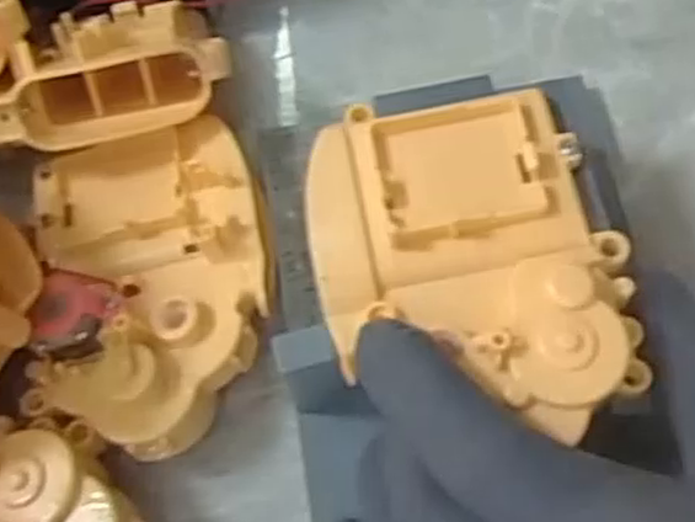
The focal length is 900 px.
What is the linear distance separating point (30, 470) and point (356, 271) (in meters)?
0.10

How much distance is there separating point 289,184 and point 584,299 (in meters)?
0.12

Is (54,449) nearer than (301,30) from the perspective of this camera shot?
Yes

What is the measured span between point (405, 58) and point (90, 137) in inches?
4.51

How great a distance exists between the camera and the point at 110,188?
27.6 centimetres

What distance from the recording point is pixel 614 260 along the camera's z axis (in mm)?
221

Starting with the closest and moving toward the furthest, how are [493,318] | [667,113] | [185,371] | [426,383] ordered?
[426,383], [493,318], [185,371], [667,113]

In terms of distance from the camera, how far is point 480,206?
0.23 m

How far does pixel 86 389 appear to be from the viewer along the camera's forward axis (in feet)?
0.82

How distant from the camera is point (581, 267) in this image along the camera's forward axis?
0.693 feet

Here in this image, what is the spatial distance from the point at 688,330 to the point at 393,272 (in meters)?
0.07

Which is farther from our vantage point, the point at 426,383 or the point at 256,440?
the point at 256,440

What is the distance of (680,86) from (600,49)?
1.16 inches

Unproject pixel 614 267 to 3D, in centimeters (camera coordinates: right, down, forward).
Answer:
(6.5, 0.2, 22.0)

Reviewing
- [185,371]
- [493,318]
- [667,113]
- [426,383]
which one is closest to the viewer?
[426,383]

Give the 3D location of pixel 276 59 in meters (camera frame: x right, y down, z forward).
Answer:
(-0.025, -0.072, 0.321)

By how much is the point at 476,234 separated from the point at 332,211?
3.8 centimetres

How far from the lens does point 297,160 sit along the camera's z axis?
29.3cm

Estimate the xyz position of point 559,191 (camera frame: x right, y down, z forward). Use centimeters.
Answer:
(5.4, -1.8, 22.9)

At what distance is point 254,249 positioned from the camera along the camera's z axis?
257 millimetres

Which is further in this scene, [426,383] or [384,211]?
[384,211]

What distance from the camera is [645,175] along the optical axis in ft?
0.96

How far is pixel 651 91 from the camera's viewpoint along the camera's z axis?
30.4 cm
